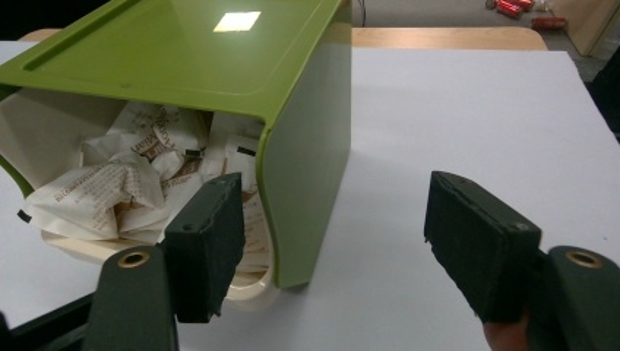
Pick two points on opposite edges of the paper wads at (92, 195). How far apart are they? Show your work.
Actual size ≈ 3.9 cm
Endpoints: (82, 167), (108, 239)
Apparent size = √((108 − 82)² + (239 − 167)²) = 77 px
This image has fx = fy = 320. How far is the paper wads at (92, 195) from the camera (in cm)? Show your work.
Depth = focal length × actual size ÷ apparent size = 320 × 3.9 ÷ 77 = 16.2 cm
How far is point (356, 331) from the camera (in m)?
0.175
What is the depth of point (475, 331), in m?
0.169
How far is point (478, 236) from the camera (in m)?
0.075
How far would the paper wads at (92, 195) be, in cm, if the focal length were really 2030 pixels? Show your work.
Depth = focal length × actual size ÷ apparent size = 2030 × 3.9 ÷ 77 = 102.8 cm
